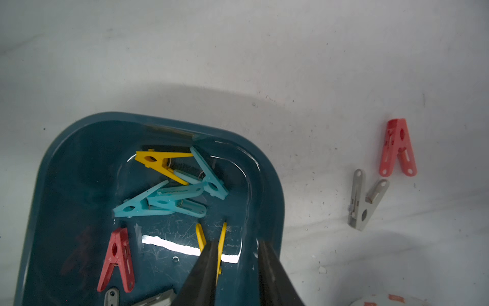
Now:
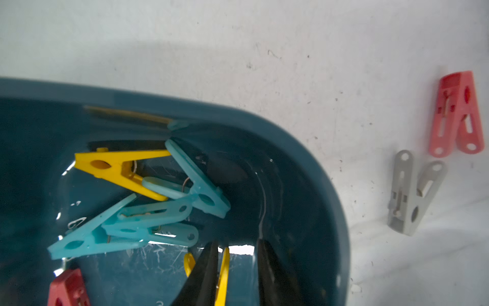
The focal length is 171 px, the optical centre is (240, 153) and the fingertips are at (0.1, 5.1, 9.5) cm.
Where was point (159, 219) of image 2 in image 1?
[183, 195]
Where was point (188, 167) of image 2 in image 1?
[203, 165]
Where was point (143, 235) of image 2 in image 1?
[171, 206]
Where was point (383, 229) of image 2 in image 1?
[344, 226]
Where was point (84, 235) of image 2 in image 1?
[136, 202]
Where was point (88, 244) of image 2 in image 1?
[137, 209]
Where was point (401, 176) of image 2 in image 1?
[356, 187]
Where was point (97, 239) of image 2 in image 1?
[143, 206]
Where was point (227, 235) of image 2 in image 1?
[225, 212]
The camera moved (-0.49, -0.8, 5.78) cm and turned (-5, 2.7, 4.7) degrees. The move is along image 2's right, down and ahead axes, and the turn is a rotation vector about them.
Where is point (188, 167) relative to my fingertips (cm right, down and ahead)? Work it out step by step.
In image 1: (203, 165)
Lens distortion: small
Corrected for the turn = (203, 165) rotated by (5, -2.7, -4.7) degrees = (195, 153)
Shift in y = 153 - 167 = -14 px
Pixels from centre = 153 - 153 = 0 px
Depth = (focal length * move down - pixels from centre * move ahead) / shift = (171 * (-0.8) - 0 * 5.78) / (-14) = (-136.8 - 0) / (-14) = -136.8 / (-14) = 9.8 cm
Right of the camera = (x - centre x) * depth / focal length = (188 - 240) * 9.8 / 171 = -3.0 cm
Down from the camera = (y - centre y) * depth / focal length = (167 - 153) * 9.8 / 171 = 0.8 cm
From the fingertips = (right, down, depth) - fingertips = (-3.0, 0.8, 9.8) - (0.1, 5.1, 9.5) = (-3.1, -4.3, 0.3) cm
Would closing now pinch that exact spot? no
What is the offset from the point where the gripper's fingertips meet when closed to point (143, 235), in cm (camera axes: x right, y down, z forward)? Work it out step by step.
In image 1: (171, 206)
Lens distortion: small
Corrected for the turn = (171, 206) rotated by (5, -2.7, -4.7) degrees = (167, 197)
Shift in y = 197 - 235 = -38 px
Pixels from centre = 197 - 153 = 44 px
Depth = (focal length * move down - pixels from centre * move ahead) / shift = (171 * (-0.8) - 44 * 5.78) / (-38) = (-136.8 - 254.32) / (-38) = -391.12 / (-38) = 10.3 cm
Right of the camera: about -5.8 cm
Down from the camera: about 4.6 cm
From the fingertips = (right, down, depth) - fingertips = (-5.8, 4.6, 10.3) - (0.1, 5.1, 9.5) = (-5.9, -0.5, 0.8) cm
Would closing now pinch that exact spot? no
